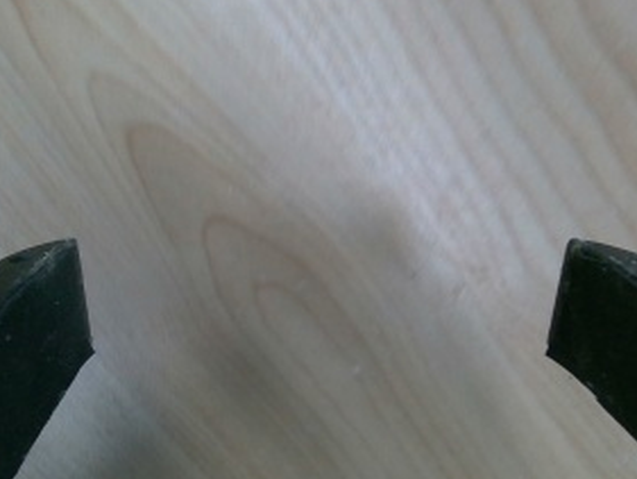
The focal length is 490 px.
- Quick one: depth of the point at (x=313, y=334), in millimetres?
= 136
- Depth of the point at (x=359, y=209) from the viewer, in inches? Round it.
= 5
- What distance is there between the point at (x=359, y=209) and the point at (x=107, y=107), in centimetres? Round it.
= 7
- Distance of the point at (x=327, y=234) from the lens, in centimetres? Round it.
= 13
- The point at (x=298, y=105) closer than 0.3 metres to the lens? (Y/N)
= Y
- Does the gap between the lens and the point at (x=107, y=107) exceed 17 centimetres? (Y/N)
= N
